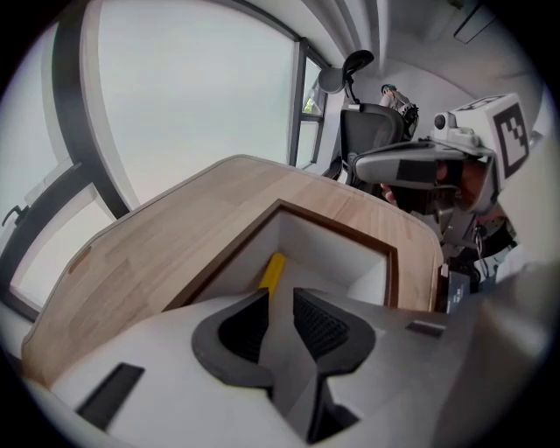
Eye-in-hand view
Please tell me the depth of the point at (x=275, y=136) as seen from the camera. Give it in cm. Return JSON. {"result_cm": 121.8}
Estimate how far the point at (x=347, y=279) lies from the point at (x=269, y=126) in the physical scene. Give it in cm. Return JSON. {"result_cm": 137.6}
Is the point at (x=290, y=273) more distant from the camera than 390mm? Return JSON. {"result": false}
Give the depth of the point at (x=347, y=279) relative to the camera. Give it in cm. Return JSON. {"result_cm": 14.5}
